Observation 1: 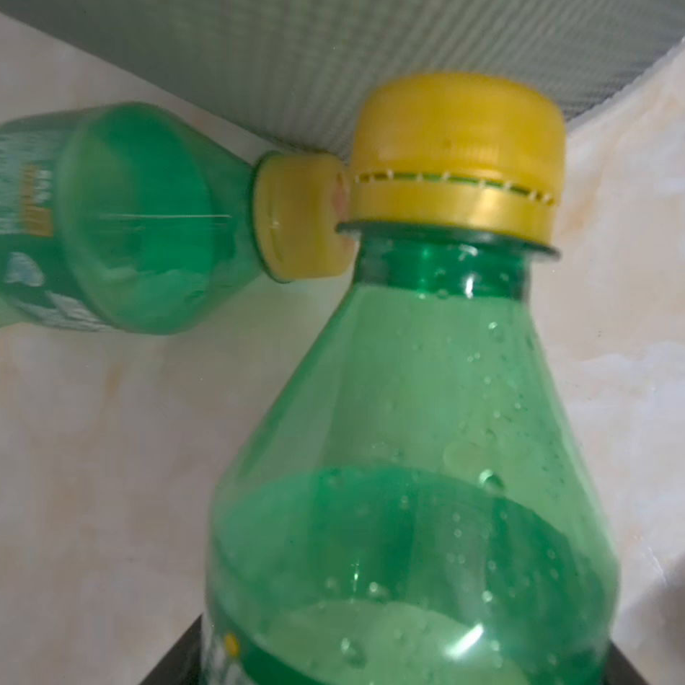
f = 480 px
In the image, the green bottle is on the left.
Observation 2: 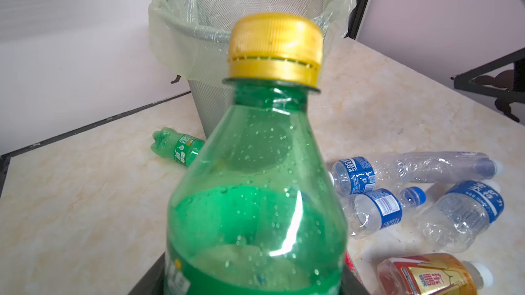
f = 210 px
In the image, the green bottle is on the left.
